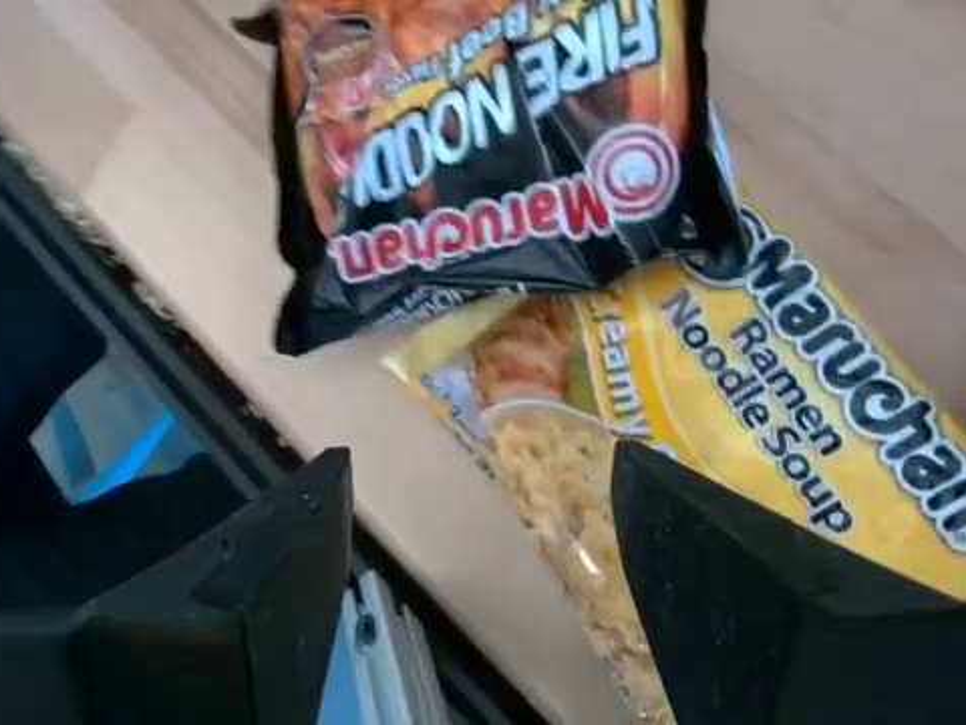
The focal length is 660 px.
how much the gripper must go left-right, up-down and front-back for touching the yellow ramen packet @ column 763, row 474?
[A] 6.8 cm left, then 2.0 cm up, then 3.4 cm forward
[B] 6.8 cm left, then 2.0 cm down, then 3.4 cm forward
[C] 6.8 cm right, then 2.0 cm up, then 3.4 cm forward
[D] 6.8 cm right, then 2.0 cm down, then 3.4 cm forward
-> [D]
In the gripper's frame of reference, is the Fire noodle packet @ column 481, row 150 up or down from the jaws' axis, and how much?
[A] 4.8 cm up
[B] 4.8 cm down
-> [A]
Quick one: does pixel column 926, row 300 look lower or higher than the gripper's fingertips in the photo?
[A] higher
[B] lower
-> [A]
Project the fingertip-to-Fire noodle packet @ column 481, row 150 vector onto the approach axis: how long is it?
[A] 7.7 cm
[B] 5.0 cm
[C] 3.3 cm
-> [A]
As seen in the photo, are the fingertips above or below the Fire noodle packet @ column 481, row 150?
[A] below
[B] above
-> [A]
